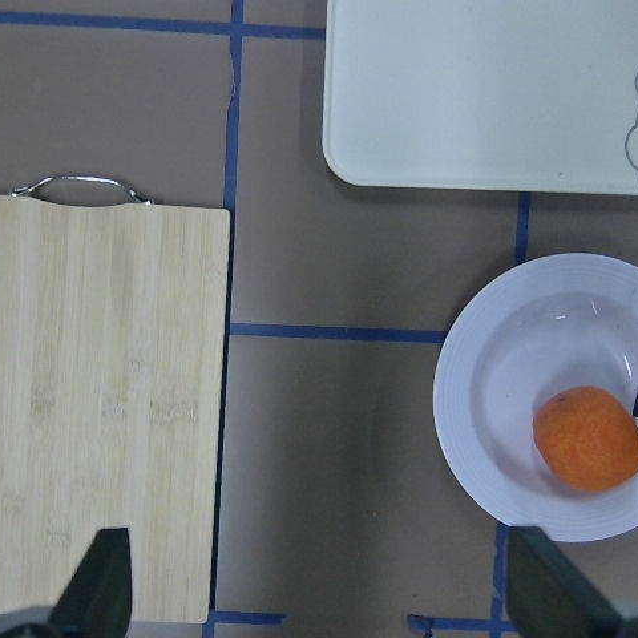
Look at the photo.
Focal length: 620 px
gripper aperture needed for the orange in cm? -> about 6.9 centimetres
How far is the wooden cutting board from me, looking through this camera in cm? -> about 49.0 centimetres
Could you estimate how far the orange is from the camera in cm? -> about 45.6 centimetres
